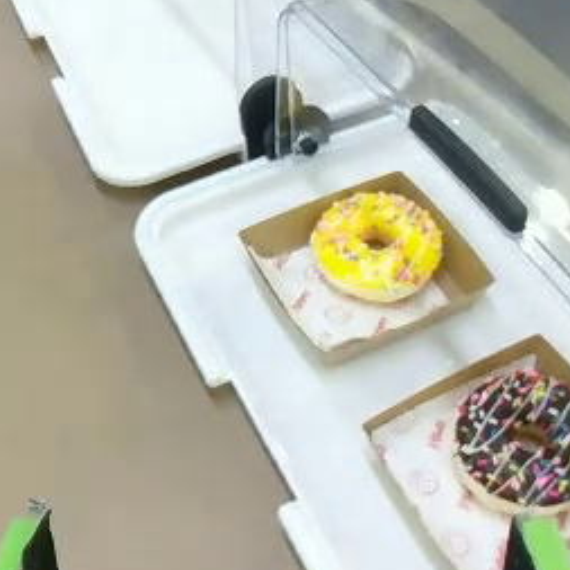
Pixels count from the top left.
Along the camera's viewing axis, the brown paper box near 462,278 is 22.5 inches out.
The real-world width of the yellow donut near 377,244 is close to 3.7 inches.
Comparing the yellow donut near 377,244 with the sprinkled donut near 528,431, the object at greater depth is the yellow donut.
